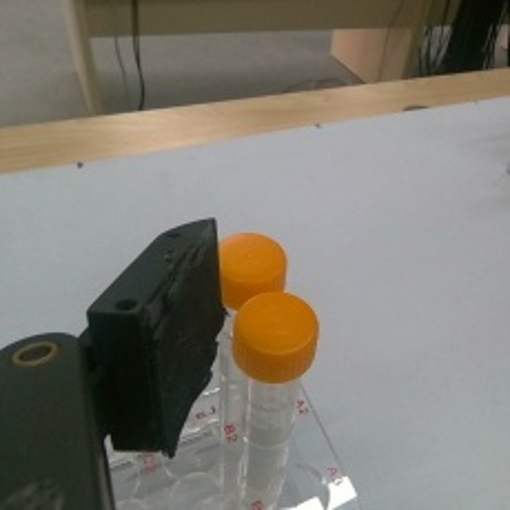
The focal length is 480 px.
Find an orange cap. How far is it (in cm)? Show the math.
Location: (278, 322)
Endpoints: (276, 293), (276, 382)
Apparent size = 382 − 293 = 89 px
True size ≈ 2.2 cm
Depth = focal length × true size / apparent size = 480 × 2.2 / 89 = 11.9 cm
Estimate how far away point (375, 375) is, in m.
0.251
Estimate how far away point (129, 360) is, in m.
0.067
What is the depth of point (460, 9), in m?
1.471
